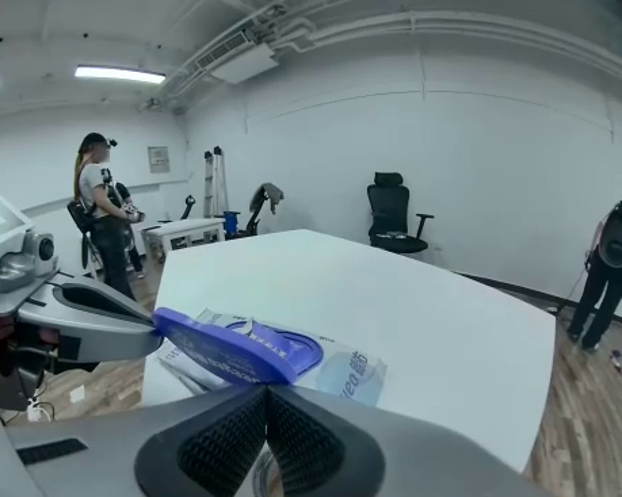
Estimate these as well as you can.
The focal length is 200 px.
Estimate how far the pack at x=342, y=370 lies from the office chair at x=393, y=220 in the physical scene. 2.49 m.
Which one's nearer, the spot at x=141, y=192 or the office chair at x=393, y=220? The office chair at x=393, y=220.
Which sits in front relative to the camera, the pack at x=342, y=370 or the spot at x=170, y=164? The pack at x=342, y=370.
